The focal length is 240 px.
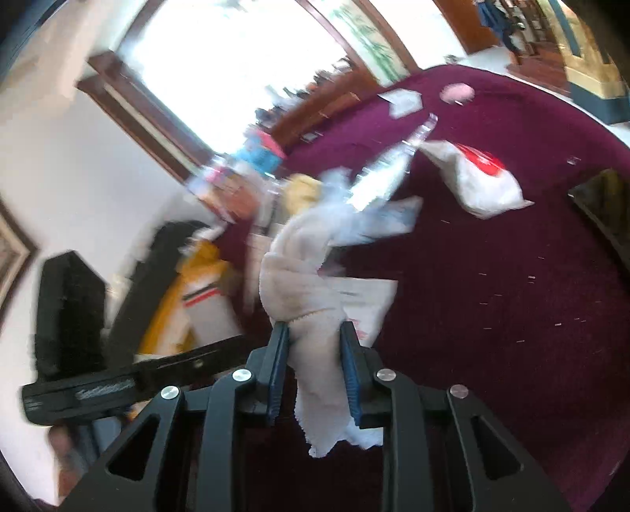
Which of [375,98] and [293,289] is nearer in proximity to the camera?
[293,289]

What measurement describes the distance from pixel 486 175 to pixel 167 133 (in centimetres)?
187.8

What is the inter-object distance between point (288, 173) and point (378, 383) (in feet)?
1.813

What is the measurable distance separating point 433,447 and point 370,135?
45.7cm

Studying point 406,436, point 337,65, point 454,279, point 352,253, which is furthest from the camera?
point 337,65

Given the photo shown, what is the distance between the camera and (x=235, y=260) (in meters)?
0.427

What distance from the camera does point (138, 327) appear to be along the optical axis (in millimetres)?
1044

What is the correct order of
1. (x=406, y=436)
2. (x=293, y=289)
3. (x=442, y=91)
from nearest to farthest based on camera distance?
(x=406, y=436) → (x=293, y=289) → (x=442, y=91)

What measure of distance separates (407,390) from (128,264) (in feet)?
5.707

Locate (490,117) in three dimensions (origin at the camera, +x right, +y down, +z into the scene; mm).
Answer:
(229, -190, 207)

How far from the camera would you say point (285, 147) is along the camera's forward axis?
71.5 cm

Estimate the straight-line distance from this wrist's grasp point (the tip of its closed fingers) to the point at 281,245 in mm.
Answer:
51

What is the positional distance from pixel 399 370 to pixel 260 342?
15.0cm

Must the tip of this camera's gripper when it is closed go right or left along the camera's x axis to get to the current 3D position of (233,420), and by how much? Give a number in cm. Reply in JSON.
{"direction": "left", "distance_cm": 2.4}

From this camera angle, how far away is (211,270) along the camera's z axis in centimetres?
38.8

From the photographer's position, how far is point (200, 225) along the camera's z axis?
1.600m

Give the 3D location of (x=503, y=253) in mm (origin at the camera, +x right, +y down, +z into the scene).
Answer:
(127, -7, 126)

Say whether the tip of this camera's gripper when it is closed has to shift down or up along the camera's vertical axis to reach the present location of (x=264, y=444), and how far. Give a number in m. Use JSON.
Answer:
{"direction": "down", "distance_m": 0.108}

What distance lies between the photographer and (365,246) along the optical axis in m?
0.221

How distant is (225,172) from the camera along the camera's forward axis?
47.6cm

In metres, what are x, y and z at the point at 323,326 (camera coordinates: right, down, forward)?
(0.004, 0.029, 0.111)

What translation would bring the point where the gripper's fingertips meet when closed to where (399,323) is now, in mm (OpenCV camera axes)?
(57, 4, 24)

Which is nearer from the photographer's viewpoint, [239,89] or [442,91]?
[442,91]

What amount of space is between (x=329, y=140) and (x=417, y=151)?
325 mm

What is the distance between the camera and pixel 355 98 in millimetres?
1023

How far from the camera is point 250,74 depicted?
113.7cm

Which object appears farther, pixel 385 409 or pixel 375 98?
pixel 375 98
